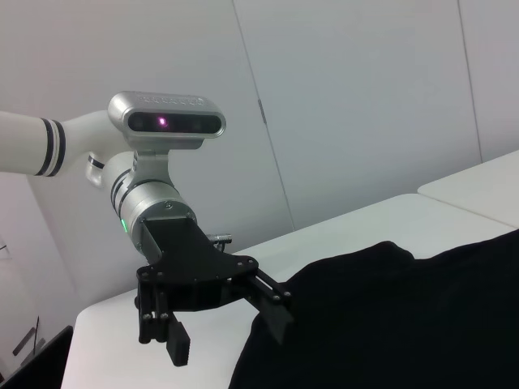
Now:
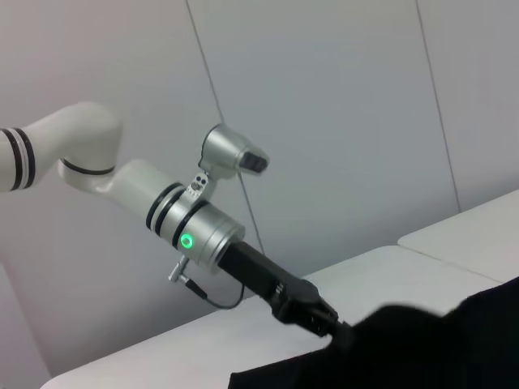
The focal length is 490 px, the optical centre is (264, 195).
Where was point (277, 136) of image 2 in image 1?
[301, 85]
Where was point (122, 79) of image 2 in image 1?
[150, 26]
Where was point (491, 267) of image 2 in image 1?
[506, 213]
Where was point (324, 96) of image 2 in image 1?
[349, 44]
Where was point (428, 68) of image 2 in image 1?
[456, 16]
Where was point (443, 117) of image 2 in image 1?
[468, 67]
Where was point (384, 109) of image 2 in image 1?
[409, 57]
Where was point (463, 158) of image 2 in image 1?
[486, 109]
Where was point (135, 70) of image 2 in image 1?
[163, 17]
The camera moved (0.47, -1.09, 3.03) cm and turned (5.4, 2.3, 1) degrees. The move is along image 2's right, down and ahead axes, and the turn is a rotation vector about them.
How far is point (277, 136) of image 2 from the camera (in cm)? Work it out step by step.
In image 1: (301, 85)
Lens distortion: small
Without the rotation = (301, 85) rotated by (-5.4, -2.3, -1) degrees = (279, 132)
Disparity in y = 132 - 136 = -4 px, too small to triangulate
Depth by eye ~ 85.6 cm
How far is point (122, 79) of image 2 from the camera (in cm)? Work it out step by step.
In image 1: (150, 26)
Lens distortion: small
Without the rotation = (150, 26) rotated by (-5.4, -2.3, -1) degrees = (130, 77)
Disparity in x = 130 - 122 = 8 px, too small to triangulate
Depth by eye ~ 78.9 cm
